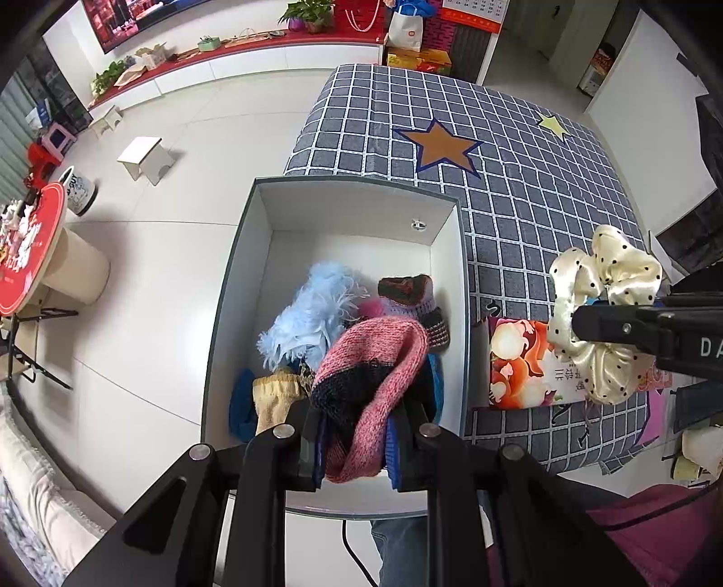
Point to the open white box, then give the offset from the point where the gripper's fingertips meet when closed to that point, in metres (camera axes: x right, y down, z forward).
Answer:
(348, 212), offset (-0.007, -0.139, 0.163)

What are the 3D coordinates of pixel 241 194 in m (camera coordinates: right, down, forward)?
(-0.462, -0.465, 1.003)

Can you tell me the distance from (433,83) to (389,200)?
45.1 cm

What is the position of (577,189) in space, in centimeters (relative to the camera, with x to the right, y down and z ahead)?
(43.4, -23.0, 37.4)

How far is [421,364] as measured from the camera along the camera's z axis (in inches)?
3.73

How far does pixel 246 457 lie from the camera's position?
0.207 feet

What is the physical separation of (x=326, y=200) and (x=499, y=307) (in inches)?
9.47

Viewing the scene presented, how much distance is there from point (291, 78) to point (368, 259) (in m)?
1.723

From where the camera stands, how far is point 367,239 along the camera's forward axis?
328mm

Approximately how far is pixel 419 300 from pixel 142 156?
1.447 meters

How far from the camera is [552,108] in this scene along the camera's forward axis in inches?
30.17

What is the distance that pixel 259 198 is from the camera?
0.252m

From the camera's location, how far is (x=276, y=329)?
0.204 meters

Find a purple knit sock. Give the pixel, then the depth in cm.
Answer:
[416,298], 22.1 cm

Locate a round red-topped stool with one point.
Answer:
(48, 214)

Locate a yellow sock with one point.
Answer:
(276, 400)

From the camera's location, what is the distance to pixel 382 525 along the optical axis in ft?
1.364

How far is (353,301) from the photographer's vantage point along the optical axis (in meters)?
0.248

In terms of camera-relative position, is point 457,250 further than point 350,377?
Yes

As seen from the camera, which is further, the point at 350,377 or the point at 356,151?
the point at 356,151

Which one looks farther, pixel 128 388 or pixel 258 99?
pixel 258 99
